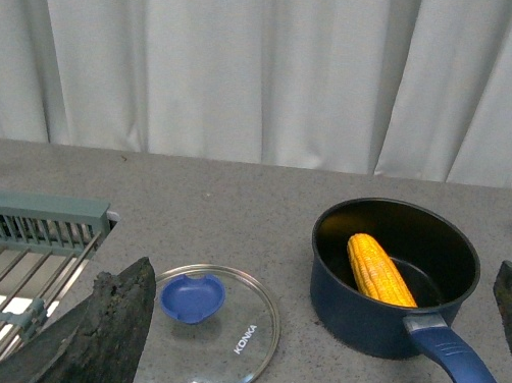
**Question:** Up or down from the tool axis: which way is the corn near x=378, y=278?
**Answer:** down

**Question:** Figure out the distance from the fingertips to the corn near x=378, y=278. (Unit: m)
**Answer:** ~0.332m

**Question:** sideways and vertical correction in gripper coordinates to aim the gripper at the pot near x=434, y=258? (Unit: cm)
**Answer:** 16.8cm right, 23.4cm down

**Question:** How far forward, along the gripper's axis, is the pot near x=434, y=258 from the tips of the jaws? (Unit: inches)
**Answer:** ~11.9in

